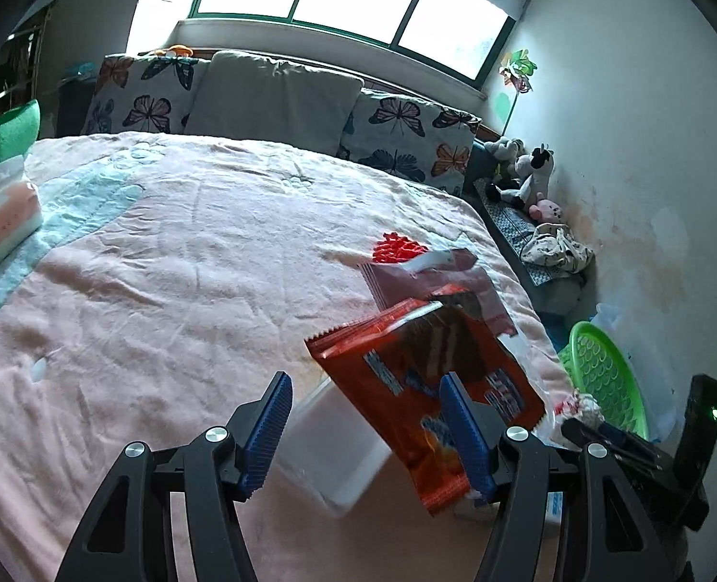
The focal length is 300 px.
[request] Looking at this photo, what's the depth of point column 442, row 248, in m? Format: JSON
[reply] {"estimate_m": 0.376}
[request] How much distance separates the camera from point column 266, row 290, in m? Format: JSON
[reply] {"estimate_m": 0.228}
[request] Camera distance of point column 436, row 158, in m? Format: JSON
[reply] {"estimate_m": 1.068}
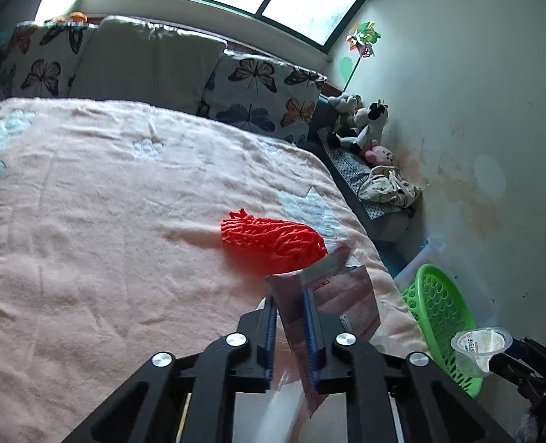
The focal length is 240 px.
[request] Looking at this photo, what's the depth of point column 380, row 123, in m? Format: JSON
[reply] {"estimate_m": 1.128}
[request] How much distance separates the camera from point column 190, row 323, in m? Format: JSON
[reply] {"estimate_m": 0.151}
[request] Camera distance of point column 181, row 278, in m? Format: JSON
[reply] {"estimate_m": 0.174}
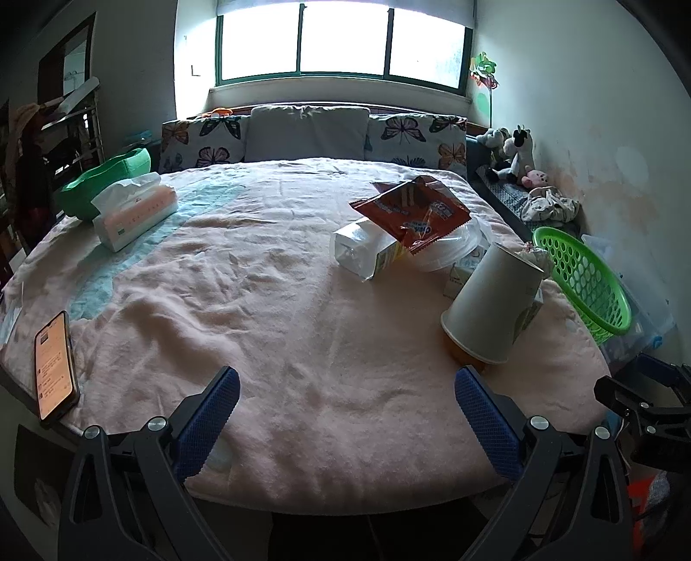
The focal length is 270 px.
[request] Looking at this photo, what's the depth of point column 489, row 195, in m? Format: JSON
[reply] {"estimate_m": 1.242}
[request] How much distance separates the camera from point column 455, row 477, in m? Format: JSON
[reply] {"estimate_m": 0.140}
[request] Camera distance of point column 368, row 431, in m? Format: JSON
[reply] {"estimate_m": 0.167}
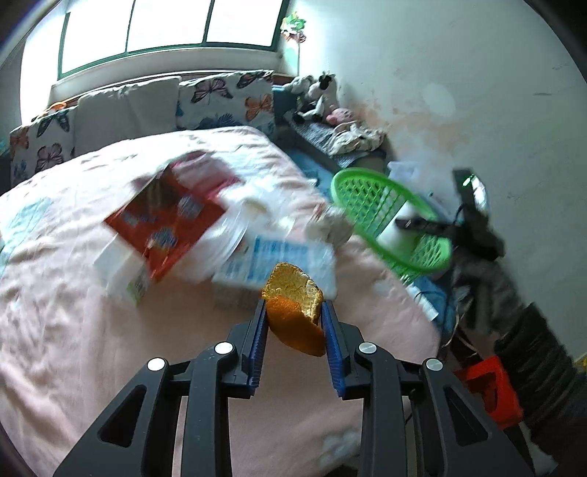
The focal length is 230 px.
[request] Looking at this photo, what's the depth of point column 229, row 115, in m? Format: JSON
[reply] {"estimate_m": 0.999}
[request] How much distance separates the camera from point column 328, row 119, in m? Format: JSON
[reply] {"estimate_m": 1.112}
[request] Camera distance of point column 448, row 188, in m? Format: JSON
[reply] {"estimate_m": 0.806}
